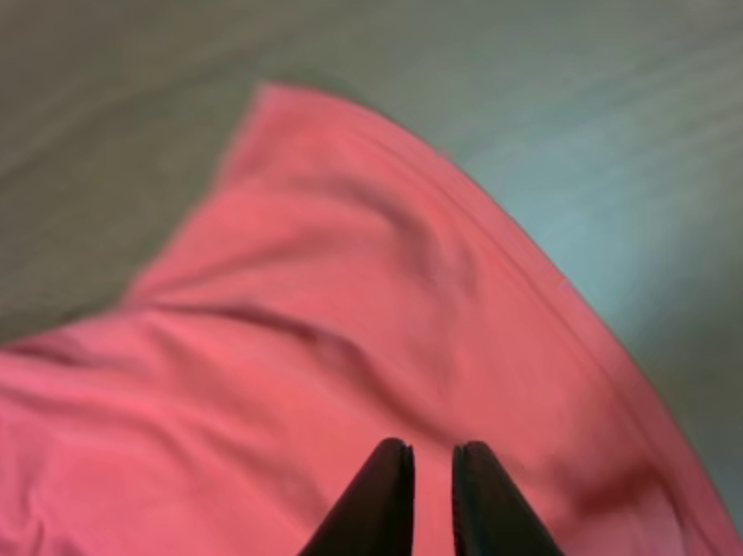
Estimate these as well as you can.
The TCP must translate sideways to align with the red cloth near (128, 451), by 0.163 meters to the left.
The picture puts the red cloth near (128, 451) at a depth of 0.320 meters.
